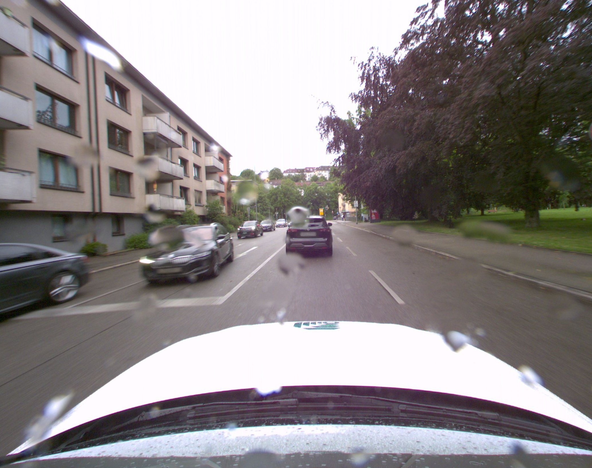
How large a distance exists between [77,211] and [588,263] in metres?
19.7

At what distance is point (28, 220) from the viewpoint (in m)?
12.4

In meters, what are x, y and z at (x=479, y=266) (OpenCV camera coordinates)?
(5.38, 0.95, 7.92)

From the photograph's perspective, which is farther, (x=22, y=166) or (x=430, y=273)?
(x=22, y=166)

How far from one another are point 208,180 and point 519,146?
1155 inches

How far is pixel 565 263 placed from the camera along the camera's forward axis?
6.76 m

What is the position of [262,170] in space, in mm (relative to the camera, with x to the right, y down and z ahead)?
(-4896, -9377, 41512)

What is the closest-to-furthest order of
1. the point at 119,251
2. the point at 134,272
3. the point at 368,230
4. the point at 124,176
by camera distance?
the point at 134,272, the point at 119,251, the point at 124,176, the point at 368,230

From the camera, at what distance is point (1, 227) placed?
1138cm

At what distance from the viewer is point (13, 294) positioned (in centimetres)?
548

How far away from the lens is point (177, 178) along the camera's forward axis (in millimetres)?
24269

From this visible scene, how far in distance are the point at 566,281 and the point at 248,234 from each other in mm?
21641

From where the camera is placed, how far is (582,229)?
42.0ft

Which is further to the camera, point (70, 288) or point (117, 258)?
point (117, 258)

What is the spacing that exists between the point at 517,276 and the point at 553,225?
1384 centimetres

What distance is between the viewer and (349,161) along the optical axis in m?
25.2

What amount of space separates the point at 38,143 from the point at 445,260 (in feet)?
55.6

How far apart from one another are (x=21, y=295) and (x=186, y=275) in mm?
2954

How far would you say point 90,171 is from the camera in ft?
50.2

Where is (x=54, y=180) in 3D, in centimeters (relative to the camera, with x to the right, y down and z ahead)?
(-1116, -248, 1355)

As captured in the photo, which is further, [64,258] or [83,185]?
[83,185]

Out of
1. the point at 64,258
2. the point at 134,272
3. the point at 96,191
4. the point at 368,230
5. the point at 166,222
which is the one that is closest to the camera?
the point at 64,258

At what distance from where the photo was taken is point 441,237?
1482cm
